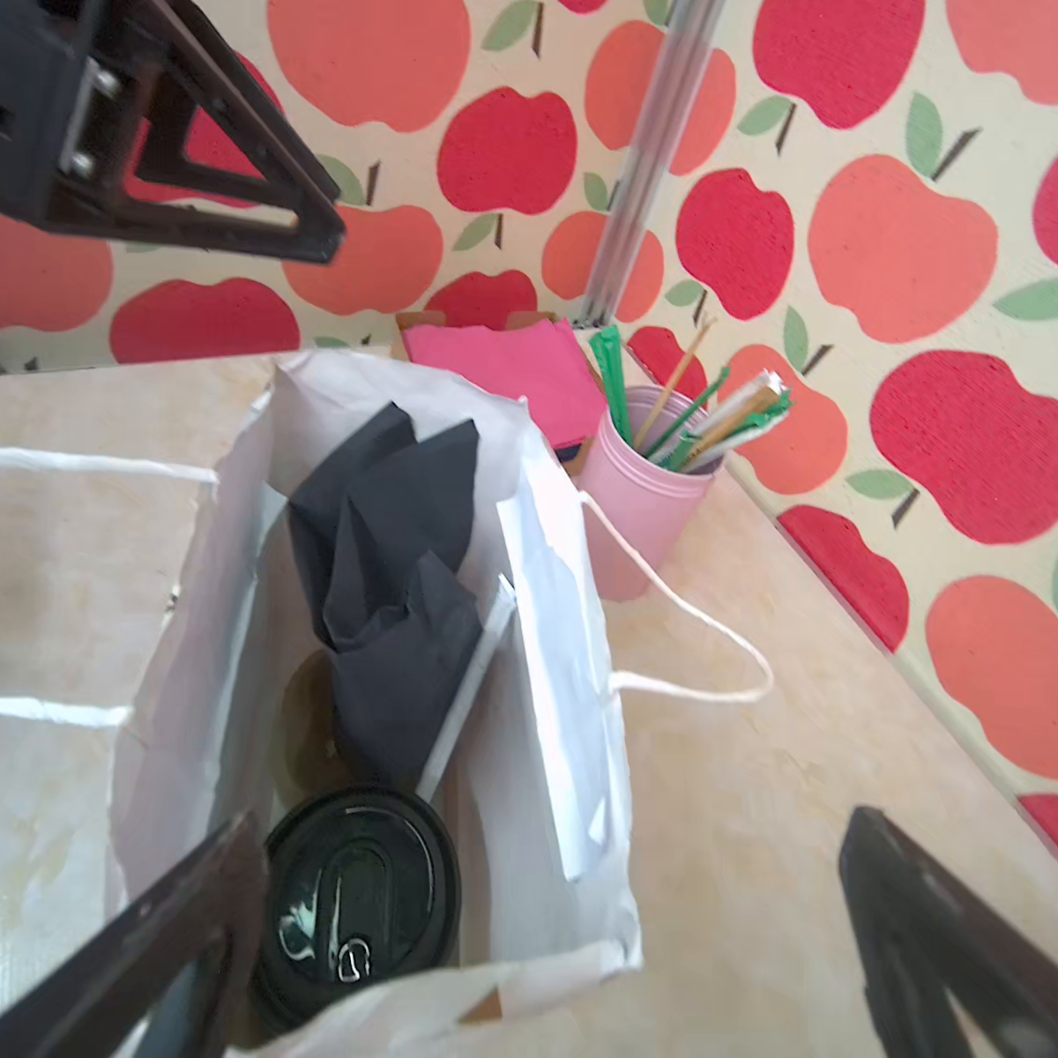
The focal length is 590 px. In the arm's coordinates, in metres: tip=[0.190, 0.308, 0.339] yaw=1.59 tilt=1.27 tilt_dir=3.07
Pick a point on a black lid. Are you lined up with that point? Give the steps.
Black lid: pixel (363, 894)
Spot straight below the gripper: (383, 1052)
Error right in the image: about -0.025 m
Error up in the image: about 0.033 m
Image right, in the arm's axes = (cos(yaw), sin(yaw)) = (cos(1.59), sin(1.59)) = (-0.019, 1.000)
Image up, in the arm's axes = (-sin(yaw), cos(yaw)) = (-1.000, -0.019)
Move = error right * image right + error up * image up = -0.025 * (-0.019, 1.000) + 0.033 * (-1.000, -0.019) = (-0.033, -0.026) m
Target = tip + move = (0.190, 0.308) + (-0.033, -0.026) = (0.157, 0.282) m
Length of the move = sqrt((-0.033)^2 + (-0.026)^2) = 0.042 m
Lined up (within 0.02 m)? 0.042 >= 0.02, so no
